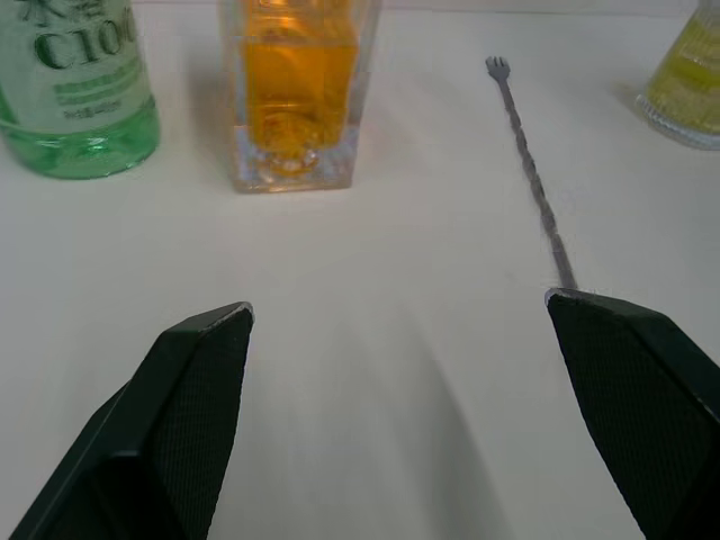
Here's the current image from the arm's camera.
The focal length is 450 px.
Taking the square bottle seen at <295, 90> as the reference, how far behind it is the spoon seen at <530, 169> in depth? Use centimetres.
6.8 cm.

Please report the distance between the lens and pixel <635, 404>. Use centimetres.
7.1 cm.

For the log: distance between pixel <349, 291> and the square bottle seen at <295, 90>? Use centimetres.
8.0 cm.

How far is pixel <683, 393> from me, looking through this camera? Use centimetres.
6.1 cm.

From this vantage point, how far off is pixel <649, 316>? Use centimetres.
7.5 cm.

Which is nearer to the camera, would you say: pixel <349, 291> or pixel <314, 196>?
Pixel <349, 291>.

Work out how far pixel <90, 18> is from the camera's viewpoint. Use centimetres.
14.9 cm.

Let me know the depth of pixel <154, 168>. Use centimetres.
19.8 cm.

